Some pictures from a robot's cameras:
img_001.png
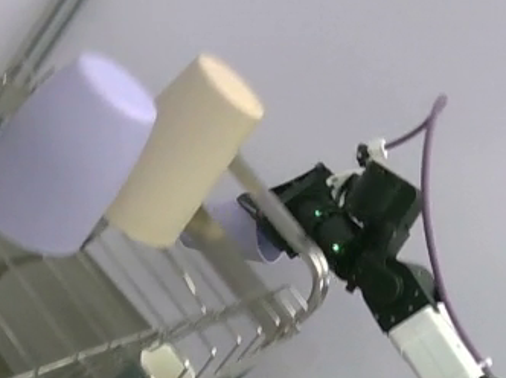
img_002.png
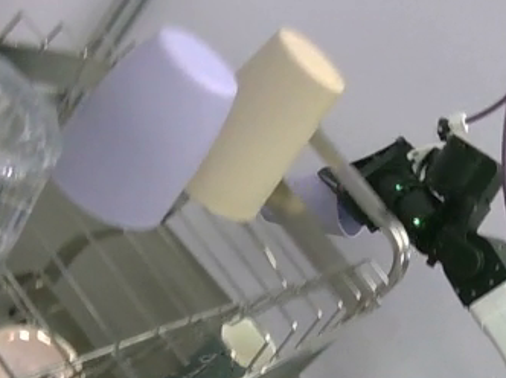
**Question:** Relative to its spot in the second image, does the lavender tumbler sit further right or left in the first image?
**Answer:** left

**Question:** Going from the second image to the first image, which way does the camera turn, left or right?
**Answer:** right

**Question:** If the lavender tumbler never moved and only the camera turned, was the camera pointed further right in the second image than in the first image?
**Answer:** no

